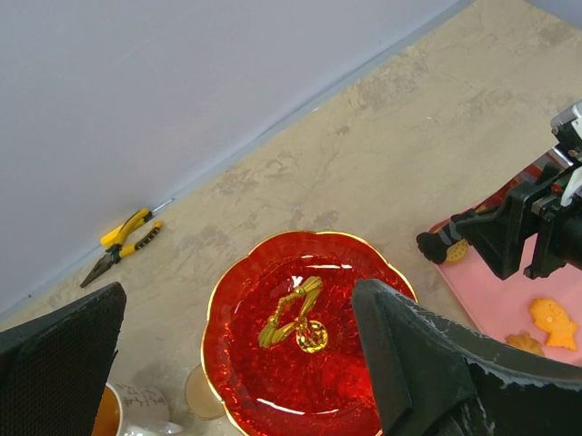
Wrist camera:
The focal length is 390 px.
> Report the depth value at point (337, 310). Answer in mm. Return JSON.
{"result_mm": 296}
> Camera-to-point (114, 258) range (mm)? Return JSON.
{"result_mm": 609}
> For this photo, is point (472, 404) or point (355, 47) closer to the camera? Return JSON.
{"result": "point (472, 404)"}
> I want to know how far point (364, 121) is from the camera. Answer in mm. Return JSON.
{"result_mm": 654}
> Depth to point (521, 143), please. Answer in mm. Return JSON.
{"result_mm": 586}
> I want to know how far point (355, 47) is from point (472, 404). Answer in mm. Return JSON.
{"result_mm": 705}
